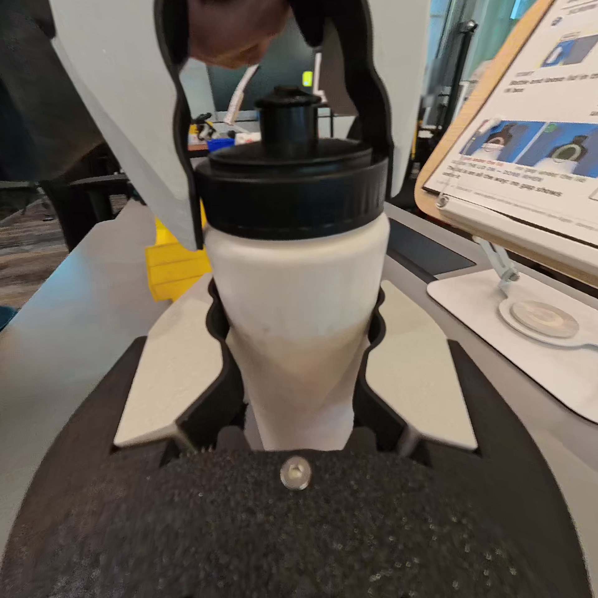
The distance between the lens and point (395,99) is 3.2 inches.
The distance between the camera and point (214,97) comes out to 119.9 inches.
Measured from the camera, point (406,142) is 3.5 inches away.
